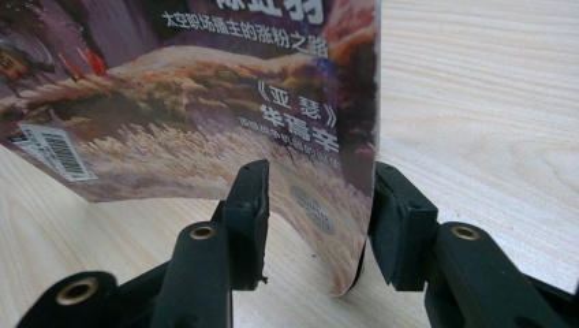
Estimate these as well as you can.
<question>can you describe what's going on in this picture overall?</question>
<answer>a magazine or thin book with chinese text and a colourful illustrated cover is near two black gripper fingers, with its lower corner between them. it's over a pale surface with a wood-grain look, and there's a barcode toward the left of the cover.</answer>
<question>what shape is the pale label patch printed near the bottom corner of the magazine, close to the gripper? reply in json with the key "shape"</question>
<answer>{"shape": "oval"}</answer>
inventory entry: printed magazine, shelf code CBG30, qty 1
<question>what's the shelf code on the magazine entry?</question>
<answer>the shelf code is CBG30.</answer>
<question>How far back from the lens is the surface at x=170, y=118? [centimetres] Number only.</question>
<answer>10.9</answer>
<question>Looking at this photo, would you say the cover @ x=260, y=116 is nearer to the camera than the surface at x=575, y=164?</question>
<answer>Yes</answer>
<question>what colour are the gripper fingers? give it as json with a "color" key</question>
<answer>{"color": "black"}</answer>
<question>depth of the surface at x=490, y=55
[centimetres] Number only.</question>
<answer>19.0</answer>
